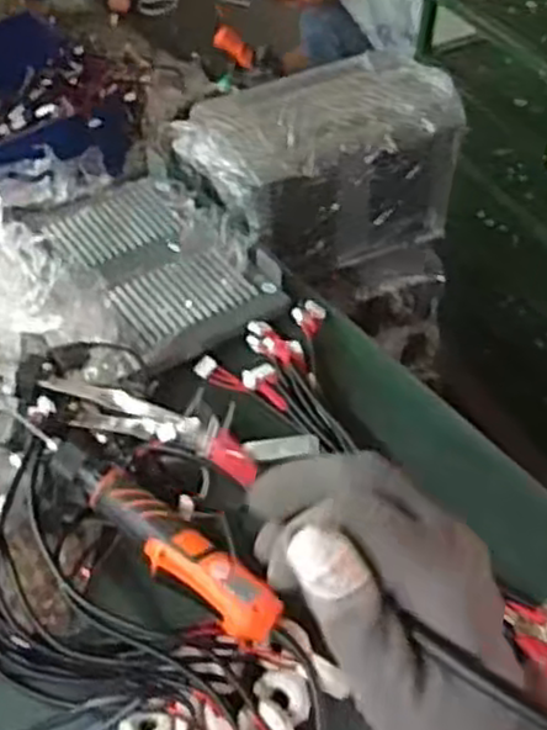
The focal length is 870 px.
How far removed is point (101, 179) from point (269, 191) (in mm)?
235

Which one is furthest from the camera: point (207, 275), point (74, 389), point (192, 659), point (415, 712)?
point (207, 275)

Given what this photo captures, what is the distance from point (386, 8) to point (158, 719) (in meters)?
1.626

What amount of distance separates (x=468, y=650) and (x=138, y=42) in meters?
2.589

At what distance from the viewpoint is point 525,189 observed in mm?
1367

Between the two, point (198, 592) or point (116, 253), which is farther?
point (116, 253)

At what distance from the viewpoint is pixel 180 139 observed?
1042 millimetres

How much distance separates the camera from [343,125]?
1.049 metres

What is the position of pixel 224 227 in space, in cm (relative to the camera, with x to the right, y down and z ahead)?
(-5.7, -16.1, 100.0)

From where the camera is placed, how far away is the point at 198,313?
0.904 meters

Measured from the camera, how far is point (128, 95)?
83.47 inches

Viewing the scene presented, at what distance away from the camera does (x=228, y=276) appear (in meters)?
0.940

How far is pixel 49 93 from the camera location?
217.7 centimetres

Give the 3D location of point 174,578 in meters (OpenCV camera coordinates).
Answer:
(-0.080, 0.169, 0.697)

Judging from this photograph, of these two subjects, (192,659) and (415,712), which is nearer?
(415,712)

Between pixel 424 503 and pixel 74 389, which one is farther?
pixel 74 389

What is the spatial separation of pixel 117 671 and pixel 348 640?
1.363 ft

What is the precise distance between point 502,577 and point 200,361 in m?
0.353

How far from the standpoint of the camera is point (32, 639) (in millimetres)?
702

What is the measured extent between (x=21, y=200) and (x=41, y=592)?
44.0 centimetres

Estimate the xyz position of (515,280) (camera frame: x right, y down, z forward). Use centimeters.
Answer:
(41.2, -14.6, 150.8)

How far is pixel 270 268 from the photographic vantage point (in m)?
0.957

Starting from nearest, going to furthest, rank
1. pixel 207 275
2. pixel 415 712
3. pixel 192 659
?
pixel 415 712 → pixel 192 659 → pixel 207 275
